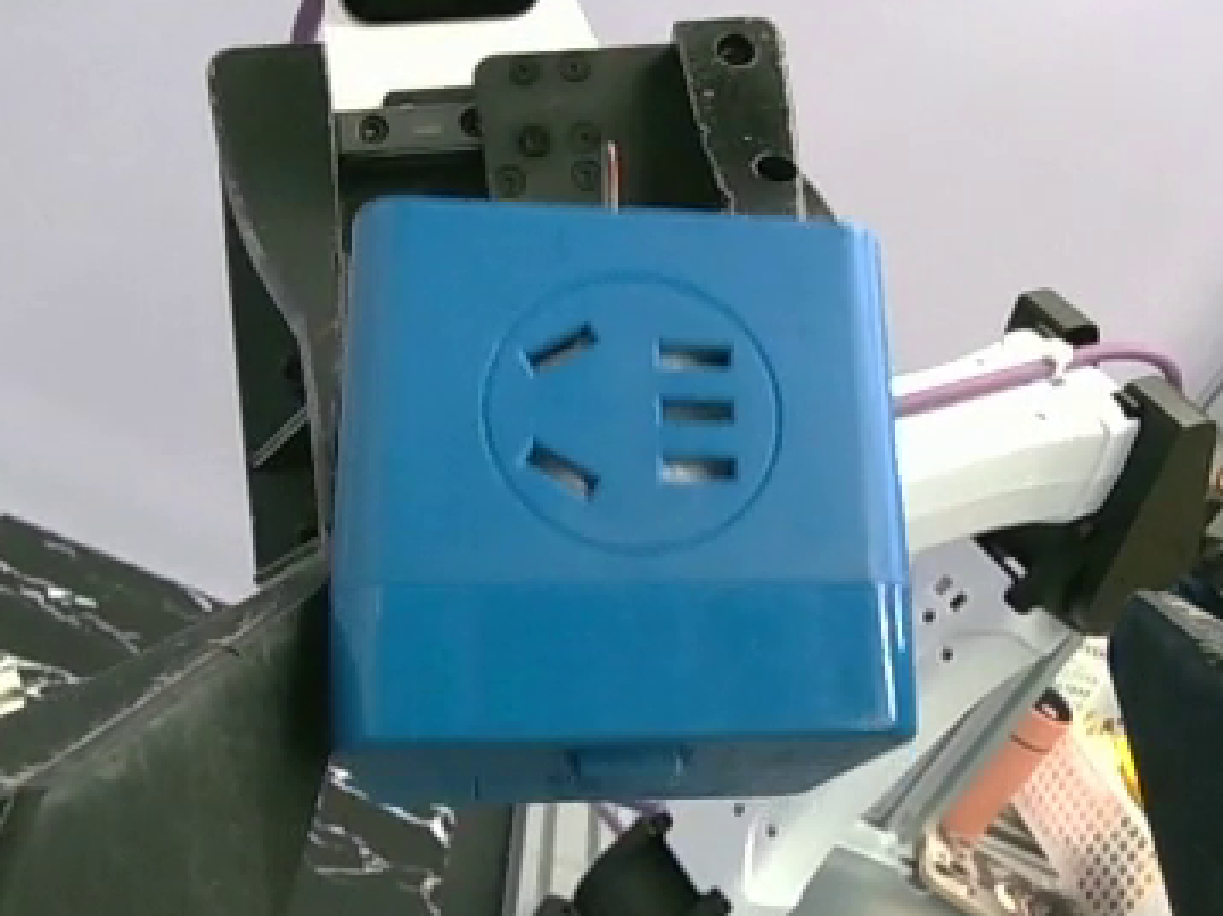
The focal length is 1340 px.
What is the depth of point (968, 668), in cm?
56.0
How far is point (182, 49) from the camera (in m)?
0.730
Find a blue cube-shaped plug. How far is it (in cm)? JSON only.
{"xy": [626, 582], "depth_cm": 12.6}
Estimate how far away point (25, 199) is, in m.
0.757
